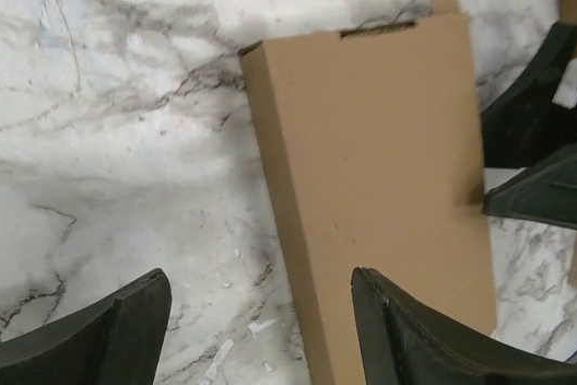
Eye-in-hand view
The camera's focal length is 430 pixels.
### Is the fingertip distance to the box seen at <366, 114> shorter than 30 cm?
yes

